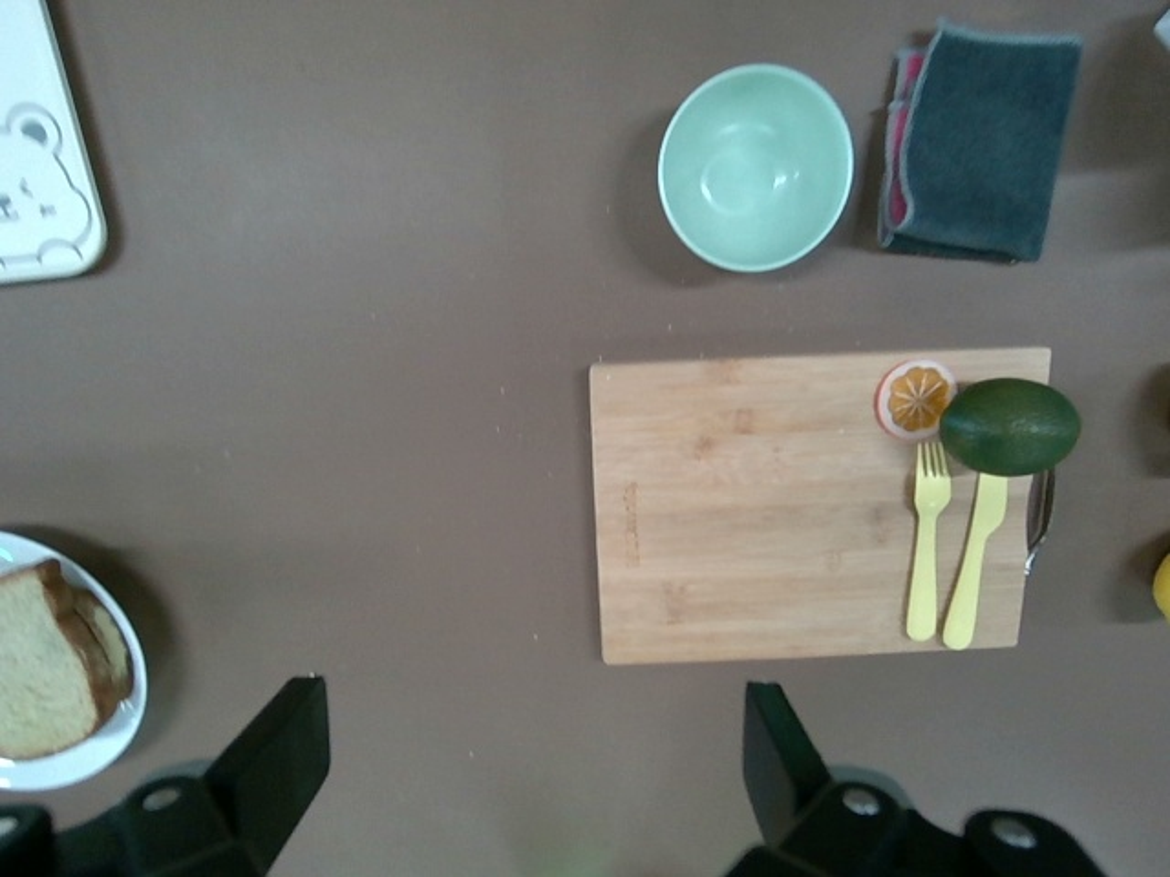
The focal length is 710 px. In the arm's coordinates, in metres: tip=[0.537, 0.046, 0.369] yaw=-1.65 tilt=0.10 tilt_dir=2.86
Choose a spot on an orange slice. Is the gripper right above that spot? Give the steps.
Orange slice: pixel (916, 391)
Going straight down, the gripper lands at: (579, 418)
Error right in the image ≈ 0.240 m
Error up in the image ≈ 0.019 m
Image right, in the arm's axes = (cos(yaw), sin(yaw)) = (cos(-1.65), sin(-1.65)) = (-0.079, -0.997)
Image up, in the arm's axes = (-sin(yaw), cos(yaw)) = (0.997, -0.079)
Move = error right × image right + error up × image up = 0.240 × (-0.079, -0.997) + 0.019 × (0.997, -0.079) = (0.000, -0.241) m
Goal = tip + move = (0.537, 0.046) + (0.000, -0.241) = (0.537, -0.195) m
Length of the move = √(0.000² + (-0.241)²) = 0.241 m
Lined up (within 0.02 m)? 0.241 ≥ 0.02, so no
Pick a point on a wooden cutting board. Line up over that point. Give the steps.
Wooden cutting board: pixel (754, 488)
Going straight down, the gripper lands at: (579, 418)
Error right in the image ≈ 0.129 m
Error up in the image ≈ -0.053 m
Image right, in the arm's axes = (cos(yaw), sin(yaw)) = (cos(-1.65), sin(-1.65)) = (-0.079, -0.997)
Image up, in the arm's axes = (-sin(yaw), cos(yaw)) = (0.997, -0.079)
Move = error right × image right + error up × image up = 0.129 × (-0.079, -0.997) + (-0.053) × (0.997, -0.079) = (-0.063, -0.124) m
Goal = tip + move = (0.537, 0.046) + (-0.063, -0.124) = (0.474, -0.078) m
Length of the move = √((-0.063)² + (-0.124)²) = 0.139 m
Lined up already (within 0.02 m)? 0.139 ≥ 0.02, so no
